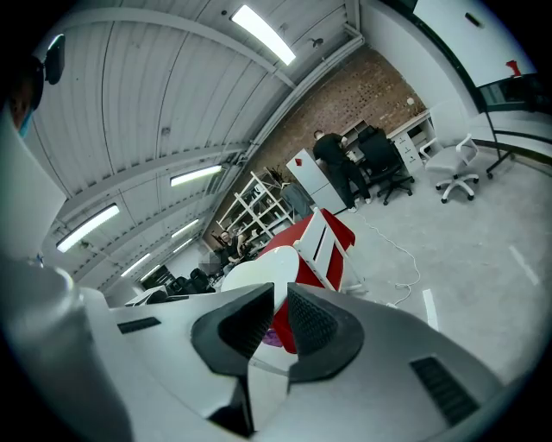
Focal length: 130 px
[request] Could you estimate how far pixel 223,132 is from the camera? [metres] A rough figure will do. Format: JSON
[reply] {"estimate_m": 2.0}
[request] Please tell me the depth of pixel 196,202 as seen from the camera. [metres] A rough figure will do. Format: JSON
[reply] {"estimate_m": 3.5}
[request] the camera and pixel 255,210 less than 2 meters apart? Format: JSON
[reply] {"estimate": false}
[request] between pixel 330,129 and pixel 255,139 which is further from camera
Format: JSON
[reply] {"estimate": "pixel 255,139"}
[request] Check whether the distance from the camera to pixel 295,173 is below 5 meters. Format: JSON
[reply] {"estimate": true}
